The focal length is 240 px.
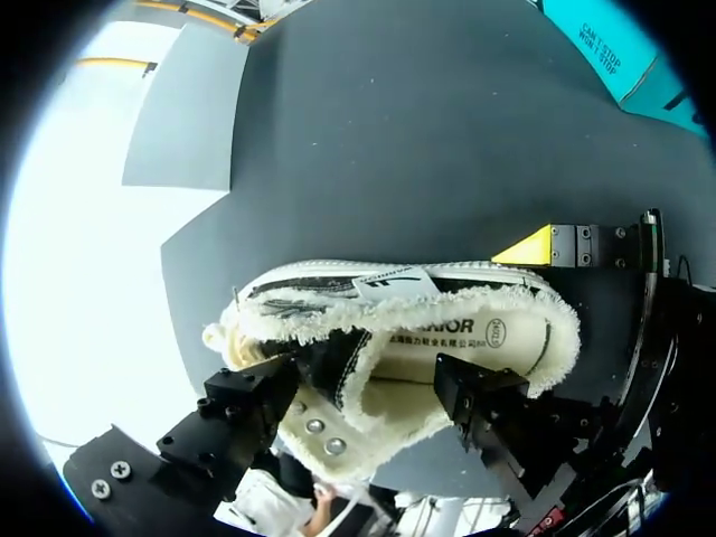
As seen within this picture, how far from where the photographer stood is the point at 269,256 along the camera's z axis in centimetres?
21.8

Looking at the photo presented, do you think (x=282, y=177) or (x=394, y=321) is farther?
(x=282, y=177)

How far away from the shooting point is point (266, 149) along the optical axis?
20.7cm

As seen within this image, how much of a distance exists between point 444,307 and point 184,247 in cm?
42.2

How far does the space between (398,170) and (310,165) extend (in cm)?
8.1

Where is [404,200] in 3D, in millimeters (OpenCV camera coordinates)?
(27, -51, 154)

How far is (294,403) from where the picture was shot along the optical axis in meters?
0.119

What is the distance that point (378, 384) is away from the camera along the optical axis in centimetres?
14.0

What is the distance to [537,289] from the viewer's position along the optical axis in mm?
89

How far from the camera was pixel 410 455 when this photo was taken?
0.175 metres

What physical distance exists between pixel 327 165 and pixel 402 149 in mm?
64

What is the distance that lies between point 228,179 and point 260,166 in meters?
0.060

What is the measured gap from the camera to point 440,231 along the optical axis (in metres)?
0.146

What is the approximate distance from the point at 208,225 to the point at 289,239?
0.549 ft

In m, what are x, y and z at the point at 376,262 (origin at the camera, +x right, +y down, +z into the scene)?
(0.008, -0.009, 0.169)

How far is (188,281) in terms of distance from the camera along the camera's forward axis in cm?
32.5

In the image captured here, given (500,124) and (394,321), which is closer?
(394,321)

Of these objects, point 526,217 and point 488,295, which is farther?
point 526,217

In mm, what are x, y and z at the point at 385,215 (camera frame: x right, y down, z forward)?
(15, -42, 162)

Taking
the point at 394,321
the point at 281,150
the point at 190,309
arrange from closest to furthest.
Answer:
the point at 394,321 < the point at 281,150 < the point at 190,309

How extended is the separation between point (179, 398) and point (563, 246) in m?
1.264

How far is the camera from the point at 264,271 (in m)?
0.223

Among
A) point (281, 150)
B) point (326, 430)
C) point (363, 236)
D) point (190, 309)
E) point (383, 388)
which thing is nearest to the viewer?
point (326, 430)
